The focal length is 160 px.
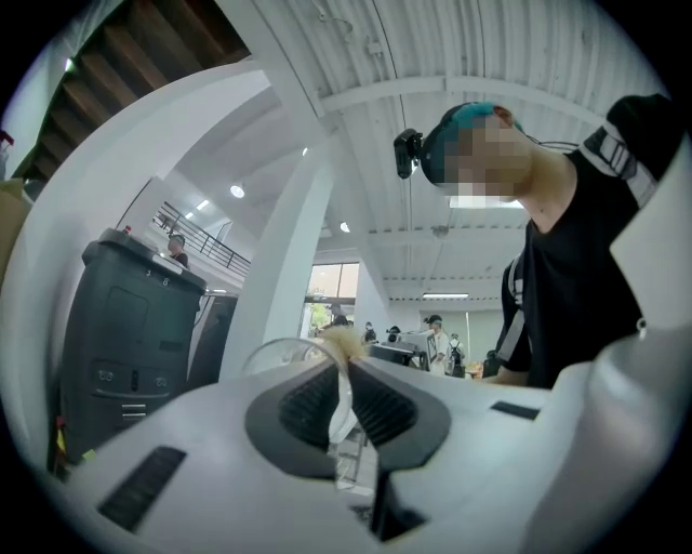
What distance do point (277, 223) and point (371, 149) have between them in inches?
50.89

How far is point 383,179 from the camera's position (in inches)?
66.03

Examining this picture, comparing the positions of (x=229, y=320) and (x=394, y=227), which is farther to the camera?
(x=394, y=227)

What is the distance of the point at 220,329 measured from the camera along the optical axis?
812 millimetres

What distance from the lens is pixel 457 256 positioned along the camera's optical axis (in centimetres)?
281.8

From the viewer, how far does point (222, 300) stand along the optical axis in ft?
2.926

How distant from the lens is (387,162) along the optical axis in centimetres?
147.7

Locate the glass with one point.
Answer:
(337, 434)

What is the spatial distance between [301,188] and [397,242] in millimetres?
1916

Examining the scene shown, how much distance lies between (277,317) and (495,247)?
11.612 ft

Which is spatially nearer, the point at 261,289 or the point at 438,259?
the point at 261,289

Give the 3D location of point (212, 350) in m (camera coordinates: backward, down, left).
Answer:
(-0.793, 0.453, 0.811)

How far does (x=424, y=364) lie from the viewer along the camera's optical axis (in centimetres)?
25.6

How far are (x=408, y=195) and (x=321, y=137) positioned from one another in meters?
1.222

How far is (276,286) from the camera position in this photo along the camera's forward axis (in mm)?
622

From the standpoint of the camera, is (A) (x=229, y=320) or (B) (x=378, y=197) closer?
(A) (x=229, y=320)

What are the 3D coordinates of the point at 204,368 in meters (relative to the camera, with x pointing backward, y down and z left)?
(-0.763, 0.582, 0.882)

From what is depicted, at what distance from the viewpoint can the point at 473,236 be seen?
209.0 cm
